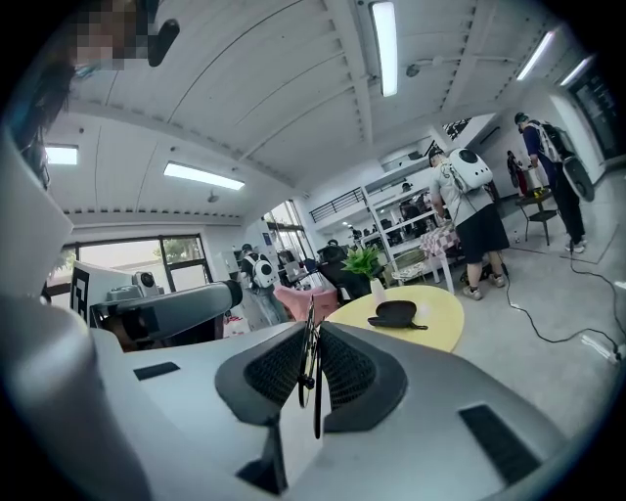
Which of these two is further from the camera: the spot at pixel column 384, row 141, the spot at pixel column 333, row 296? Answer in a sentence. The farther one is the spot at pixel column 384, row 141.
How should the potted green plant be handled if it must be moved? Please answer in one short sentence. Grip it by its pale container and keep it upright so that the leaves are not damaged.
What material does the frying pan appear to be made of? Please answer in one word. Metal
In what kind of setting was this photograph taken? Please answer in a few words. A large, bright indoor workspace
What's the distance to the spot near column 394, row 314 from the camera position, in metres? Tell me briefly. About 0.48 metres.
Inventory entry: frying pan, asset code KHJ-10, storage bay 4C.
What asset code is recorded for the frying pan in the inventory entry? Asset code KHJ-10
